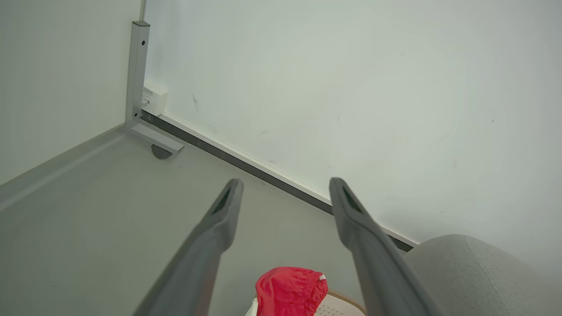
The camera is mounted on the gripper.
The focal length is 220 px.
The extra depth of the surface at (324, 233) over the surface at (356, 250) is 73 centimeters.
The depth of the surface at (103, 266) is 44 centimeters.
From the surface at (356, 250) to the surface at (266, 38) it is 68 centimeters.
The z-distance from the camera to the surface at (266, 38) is 62 centimeters.
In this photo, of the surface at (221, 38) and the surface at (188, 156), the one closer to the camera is the surface at (221, 38).
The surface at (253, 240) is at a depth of 65 centimeters.
